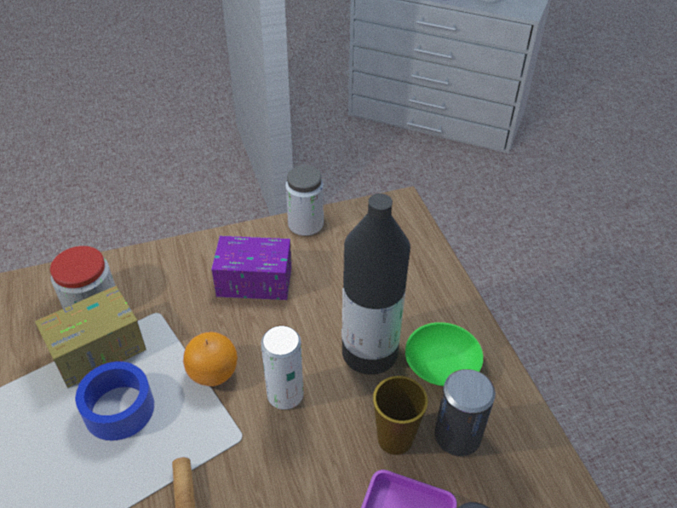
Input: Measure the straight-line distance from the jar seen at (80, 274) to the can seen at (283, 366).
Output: The 3D distance between the jar seen at (80, 274) and the can seen at (283, 366) comes to 36.3 centimetres.
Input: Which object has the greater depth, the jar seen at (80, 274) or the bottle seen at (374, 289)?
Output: For the jar seen at (80, 274) versus the bottle seen at (374, 289), the deeper object is the jar.
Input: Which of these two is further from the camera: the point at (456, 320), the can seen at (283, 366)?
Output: Depth comparison of the point at (456, 320) and the can seen at (283, 366): the farther is the point at (456, 320).
